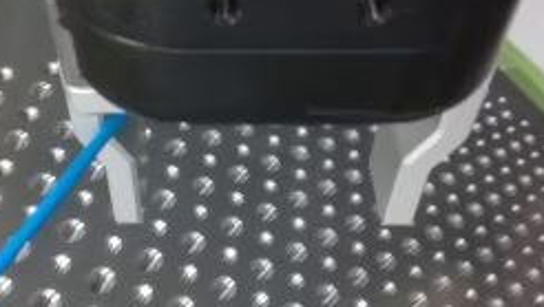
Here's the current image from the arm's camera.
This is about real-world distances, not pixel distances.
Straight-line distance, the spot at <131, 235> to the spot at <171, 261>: 17 mm.
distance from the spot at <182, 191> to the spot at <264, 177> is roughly 42 mm
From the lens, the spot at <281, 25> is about 85 mm away.
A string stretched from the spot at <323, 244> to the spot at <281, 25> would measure 196 mm.
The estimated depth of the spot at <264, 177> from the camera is 281 mm.
